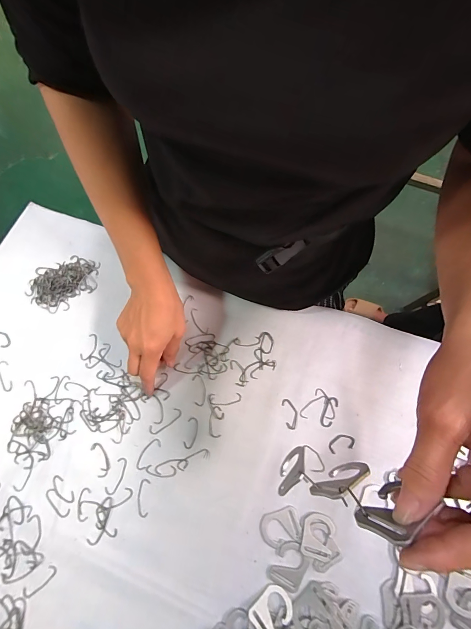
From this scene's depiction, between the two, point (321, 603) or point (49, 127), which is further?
point (49, 127)

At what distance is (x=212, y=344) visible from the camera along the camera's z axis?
0.429 metres

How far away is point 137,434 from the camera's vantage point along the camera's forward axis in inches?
15.53

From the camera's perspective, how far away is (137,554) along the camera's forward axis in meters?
0.353

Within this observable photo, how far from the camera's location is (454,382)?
0.165m

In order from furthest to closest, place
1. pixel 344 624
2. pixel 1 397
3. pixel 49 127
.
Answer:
pixel 49 127
pixel 1 397
pixel 344 624

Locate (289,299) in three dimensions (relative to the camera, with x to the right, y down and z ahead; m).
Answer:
(0.068, -0.019, 0.396)

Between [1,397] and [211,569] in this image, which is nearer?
[211,569]

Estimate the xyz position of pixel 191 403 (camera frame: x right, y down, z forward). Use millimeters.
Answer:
(-58, 116, 406)

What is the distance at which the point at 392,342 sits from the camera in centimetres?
42.0

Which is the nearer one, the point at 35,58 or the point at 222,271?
the point at 35,58

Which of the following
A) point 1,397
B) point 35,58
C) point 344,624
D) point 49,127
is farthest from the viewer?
point 49,127

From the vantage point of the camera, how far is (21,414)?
40.1 cm

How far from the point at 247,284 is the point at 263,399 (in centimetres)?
15.1

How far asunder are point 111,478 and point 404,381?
38.7 centimetres

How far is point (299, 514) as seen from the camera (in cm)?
36.3

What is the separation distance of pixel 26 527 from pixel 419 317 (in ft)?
3.747

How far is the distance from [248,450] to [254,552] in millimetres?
106

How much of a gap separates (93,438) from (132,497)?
8.6cm

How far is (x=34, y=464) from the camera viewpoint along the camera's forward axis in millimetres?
384

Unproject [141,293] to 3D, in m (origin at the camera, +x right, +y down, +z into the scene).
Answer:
(-0.105, -0.023, 0.347)

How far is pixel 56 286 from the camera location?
0.451m

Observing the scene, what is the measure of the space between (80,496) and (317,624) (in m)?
0.294
